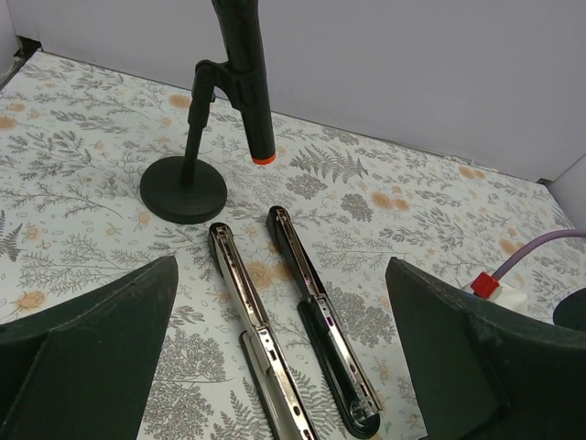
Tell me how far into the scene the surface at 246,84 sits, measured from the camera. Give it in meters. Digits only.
0.364
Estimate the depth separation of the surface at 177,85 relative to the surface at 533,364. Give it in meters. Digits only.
0.605
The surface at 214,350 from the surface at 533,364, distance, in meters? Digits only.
0.348
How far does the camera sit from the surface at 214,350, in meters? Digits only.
0.372
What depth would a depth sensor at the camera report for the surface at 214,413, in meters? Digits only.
0.335
